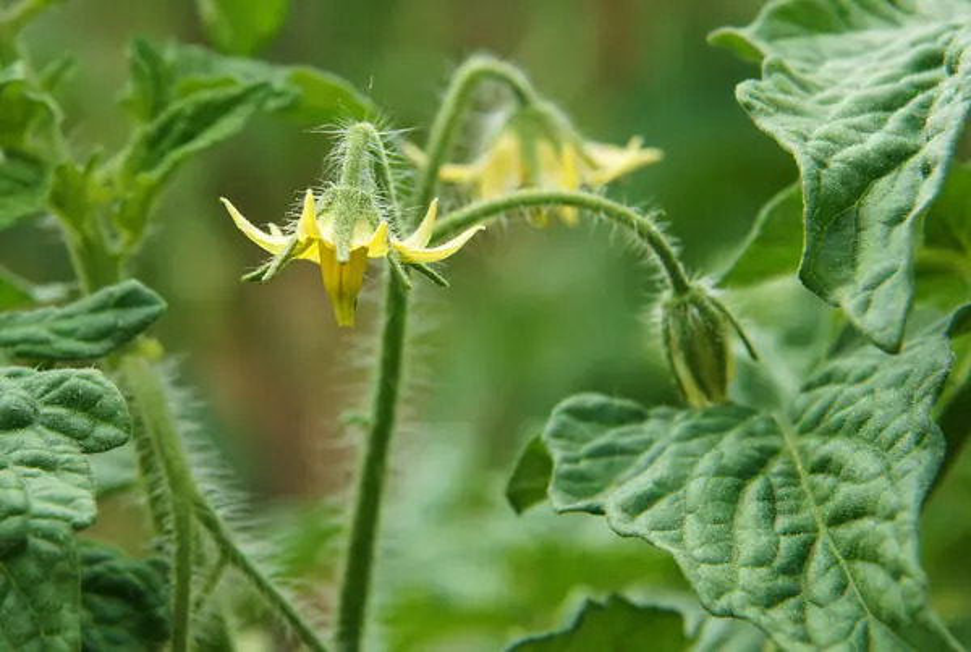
**What is the direct line distance between the green leaf at (237, 71) and the flower bud at (698, 345), in cm? Return JSON.**
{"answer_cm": 5.8}

**Width across the flower bud at (698, 345), please. Measure in cm. Return JSON.**
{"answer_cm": 0.6}

**What's the end-to-end length of the flower bud at (698, 345), in cm? Return JSON.**
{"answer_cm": 1.0}

